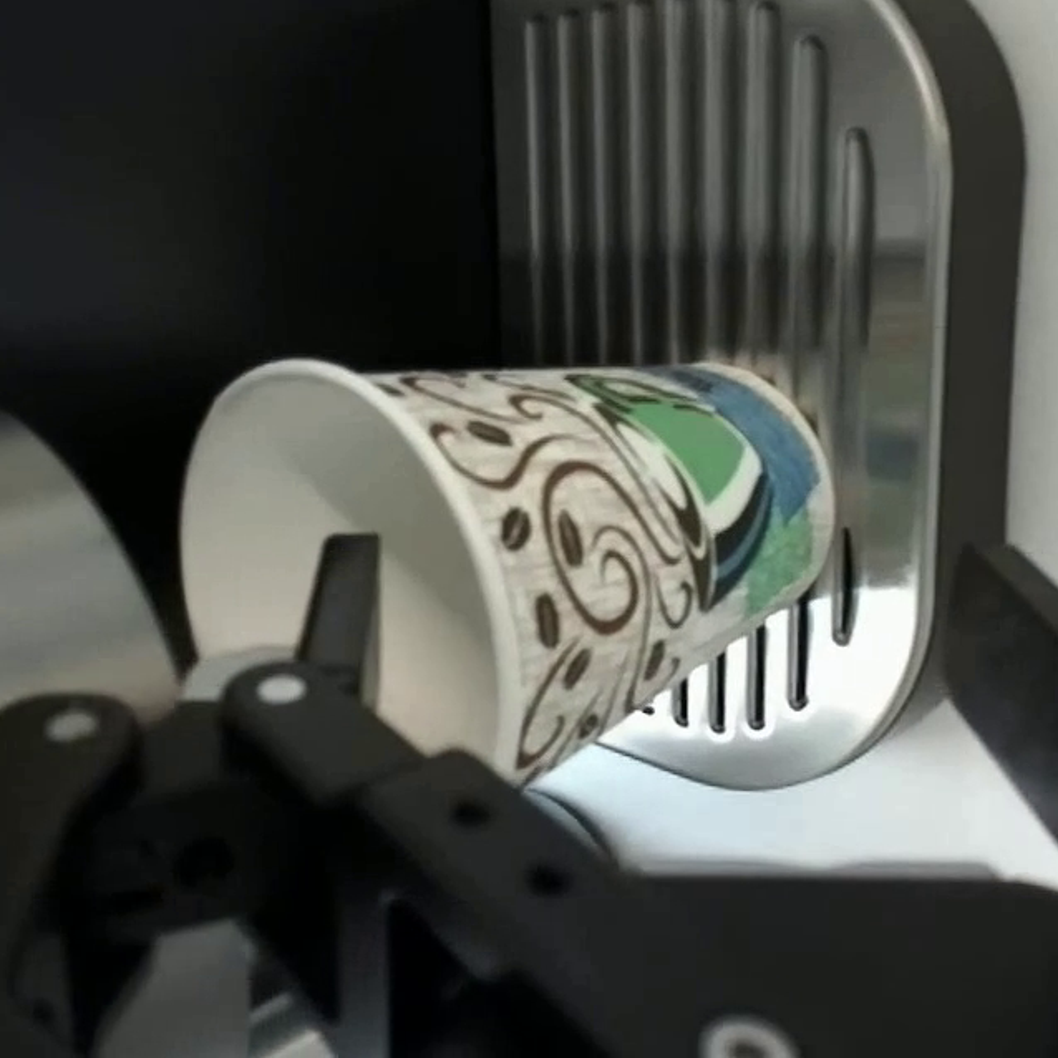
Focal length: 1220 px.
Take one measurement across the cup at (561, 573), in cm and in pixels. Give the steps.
Physical size ≈ 12.8 cm
Edge pixels: (181, 569), (812, 576)
Size in the image = √((812 - 181)² + (576 - 569)²) = 631 px
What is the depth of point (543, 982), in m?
0.07
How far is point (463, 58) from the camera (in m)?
0.30
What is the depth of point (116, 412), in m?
0.25
